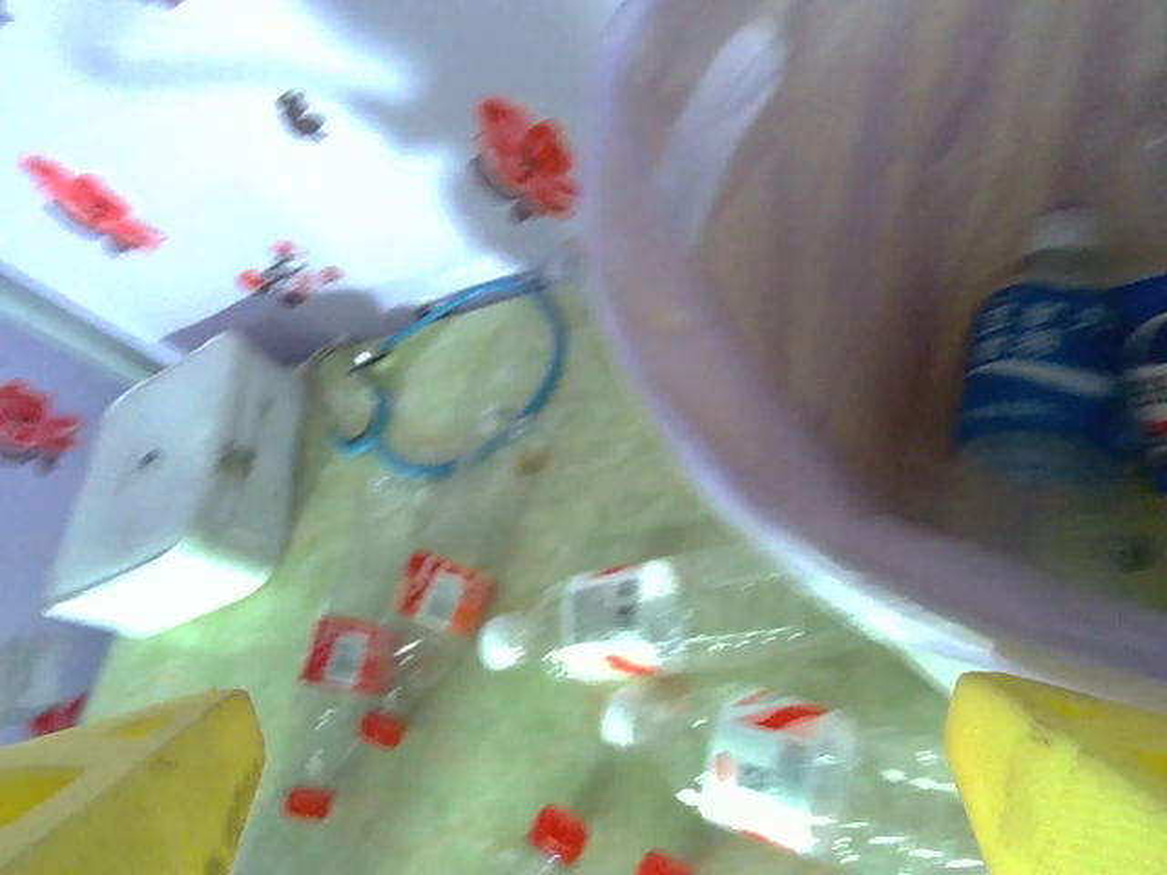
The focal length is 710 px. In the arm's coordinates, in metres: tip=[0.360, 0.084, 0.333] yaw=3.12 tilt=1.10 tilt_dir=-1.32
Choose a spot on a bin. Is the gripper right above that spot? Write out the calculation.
Bin: at (728, 420)
Going straight down, the gripper lands at: (912, 842)
Gap right in the image ≈ 0.018 m (as if seen from straight overhead; perspective puts the point's pixel left of the landing spot)
Gap up in the image ≈ 0.053 m
Image right, in the arm's axes = (cos(yaw), sin(yaw)) = (cos(3.12), sin(3.12)) = (-1.000, 0.022)
Image up, in the arm's axes = (-sin(yaw), cos(yaw)) = (-0.022, -1.000)
Move = gap right * image right + gap up * image up = 0.018 * (-1.000, 0.022) + 0.053 * (-0.022, -1.000) = (-0.019, -0.053) m
New position = tip + move = (0.360, 0.084) + (-0.019, -0.053) = (0.341, 0.031) m
Length of the move = sqrt((-0.019)^2 + (-0.053)^2) = 0.056 m
Lined up (within 0.02 m)? 0.056 >= 0.02, so no
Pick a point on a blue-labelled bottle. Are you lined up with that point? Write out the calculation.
Blue-labelled bottle: at (1025, 361)
Going straight down, the gripper lands at: (912, 842)
Gap right in the image ≈ 0.094 m
Gap up in the image ≈ 0.156 m
Image right, in the arm's axes = (cos(yaw), sin(yaw)) = (cos(3.12), sin(3.12)) = (-1.000, 0.022)
Image up, in the arm's axes = (-sin(yaw), cos(yaw)) = (-0.022, -1.000)
Move = gap right * image right + gap up * image up = 0.094 * (-1.000, 0.022) + 0.156 * (-0.022, -1.000) = (-0.097, -0.154) m
New position = tip + move = (0.360, 0.084) + (-0.097, -0.154) = (0.263, -0.070) m
Length of the move = sqrt((-0.097)^2 + (-0.154)^2) = 0.182 m
Lined up (within 0.02 m)? 0.182 >= 0.02, so no
